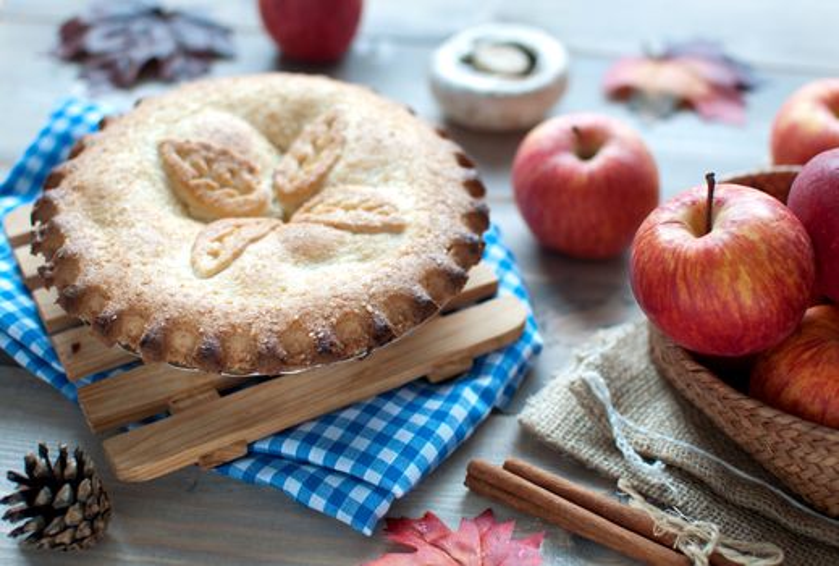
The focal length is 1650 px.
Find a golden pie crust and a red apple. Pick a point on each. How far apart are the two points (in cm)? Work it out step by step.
Golden pie crust: at (259, 225), depth ≈ 80.6 cm
Red apple: at (723, 270), depth ≈ 72.8 cm
Offset across the image ≈ 21.3 cm
Depth offset = 80.6 − 72.8 = 7.8 cm
Straight-line distance = √(offset across the image² + depth offset²) = √(21.3² + 7.8²) = 22.7 cm
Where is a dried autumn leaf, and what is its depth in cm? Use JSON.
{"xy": [683, 83], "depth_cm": 105.4}
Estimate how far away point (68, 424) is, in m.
0.804
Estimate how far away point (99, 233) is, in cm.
79.6
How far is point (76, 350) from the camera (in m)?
0.810
